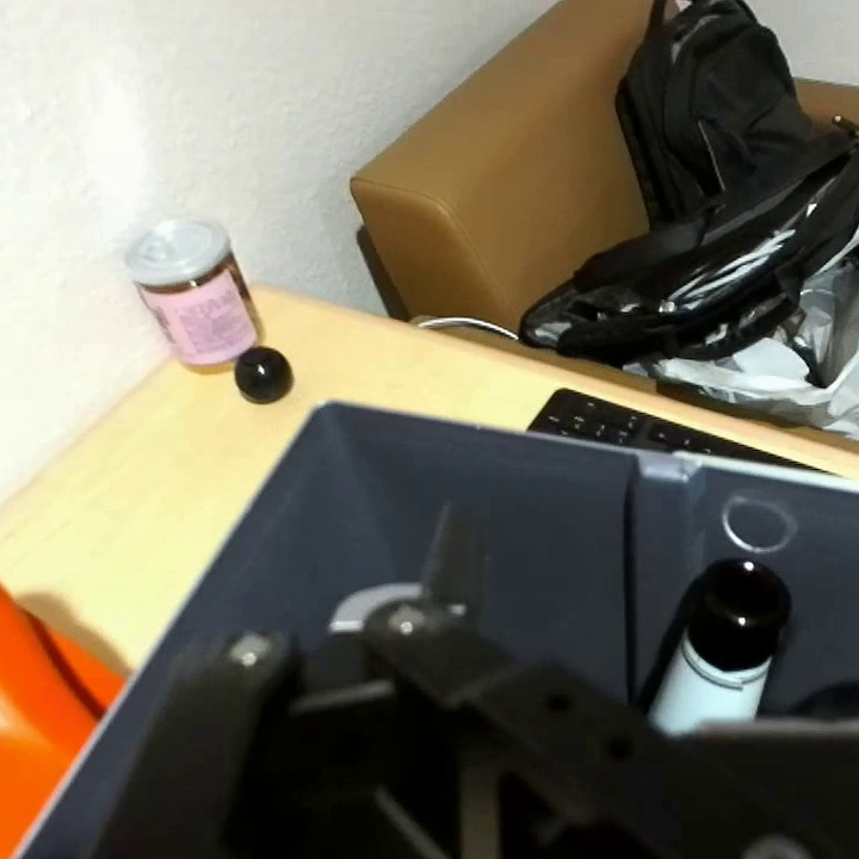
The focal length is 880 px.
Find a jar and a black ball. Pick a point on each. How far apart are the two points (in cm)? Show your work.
Jar: pixel (197, 303), depth ≈ 74.3 cm
Black ball: pixel (261, 376), depth ≈ 75.7 cm
Gap in the image plane ≈ 7.9 cm
Depth gap = 75.7 − 74.3 = 1.4 cm
Distance = √(gap in the image plane² + depth gap²) = √(7.9² + 1.4²) = 8.0 cm
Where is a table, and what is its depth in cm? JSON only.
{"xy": [379, 364], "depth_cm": 79.2}
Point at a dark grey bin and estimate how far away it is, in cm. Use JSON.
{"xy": [500, 489], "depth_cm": 25.7}
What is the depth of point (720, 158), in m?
0.982
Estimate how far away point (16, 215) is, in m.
0.659
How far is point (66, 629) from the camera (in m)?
0.626
